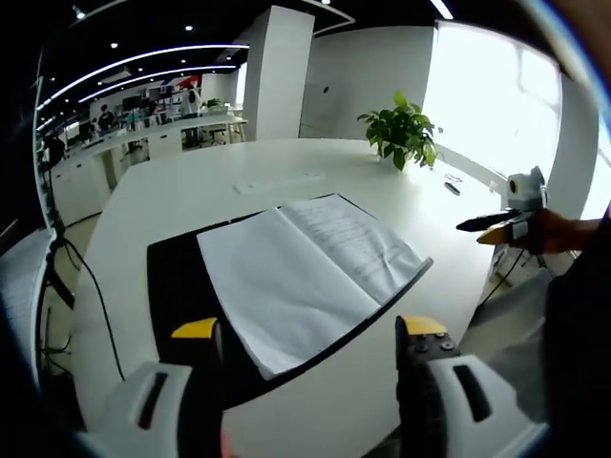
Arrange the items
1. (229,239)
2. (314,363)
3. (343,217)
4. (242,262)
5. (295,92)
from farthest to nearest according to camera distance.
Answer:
(295,92)
(343,217)
(229,239)
(242,262)
(314,363)

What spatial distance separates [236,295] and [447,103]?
8.922 ft

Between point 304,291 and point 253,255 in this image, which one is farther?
point 253,255

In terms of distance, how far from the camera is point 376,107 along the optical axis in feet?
7.703

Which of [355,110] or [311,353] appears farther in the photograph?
[355,110]

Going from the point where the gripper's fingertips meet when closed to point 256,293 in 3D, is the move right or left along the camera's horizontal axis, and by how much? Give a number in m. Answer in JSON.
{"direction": "left", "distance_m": 0.076}

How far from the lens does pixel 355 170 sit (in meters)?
0.762

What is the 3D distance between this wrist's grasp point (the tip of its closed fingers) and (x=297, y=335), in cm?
12.9

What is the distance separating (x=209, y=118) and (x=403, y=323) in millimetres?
3054

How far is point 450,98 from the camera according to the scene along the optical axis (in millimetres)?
1548

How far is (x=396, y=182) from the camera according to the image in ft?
2.377

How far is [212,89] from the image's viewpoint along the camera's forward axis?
5076mm

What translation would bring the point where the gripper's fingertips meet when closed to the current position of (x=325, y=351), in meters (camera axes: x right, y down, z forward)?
(0.017, 0.088, 0.093)

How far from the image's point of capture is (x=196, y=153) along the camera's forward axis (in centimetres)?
80.1

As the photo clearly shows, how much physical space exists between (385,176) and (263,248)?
0.619 meters

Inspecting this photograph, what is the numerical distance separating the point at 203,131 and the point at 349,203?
14.019 feet

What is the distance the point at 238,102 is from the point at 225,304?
265.96 inches

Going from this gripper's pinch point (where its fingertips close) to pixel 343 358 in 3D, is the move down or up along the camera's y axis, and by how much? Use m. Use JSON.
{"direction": "down", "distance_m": 0.096}

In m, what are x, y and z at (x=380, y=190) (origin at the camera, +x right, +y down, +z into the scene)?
(0.238, -0.127, 0.625)

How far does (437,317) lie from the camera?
25.2 centimetres

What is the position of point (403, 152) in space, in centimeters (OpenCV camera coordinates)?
(40.7, -32.8, 74.8)

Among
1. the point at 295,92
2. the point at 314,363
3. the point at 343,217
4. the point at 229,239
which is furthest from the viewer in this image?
the point at 295,92

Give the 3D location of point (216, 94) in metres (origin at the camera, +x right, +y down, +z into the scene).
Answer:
(-3.216, -4.697, 5.360)

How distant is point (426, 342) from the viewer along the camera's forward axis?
7.2 cm

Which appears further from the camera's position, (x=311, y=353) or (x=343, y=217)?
(x=343, y=217)

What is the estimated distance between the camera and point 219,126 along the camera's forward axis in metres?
3.452

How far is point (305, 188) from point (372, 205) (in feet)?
0.631
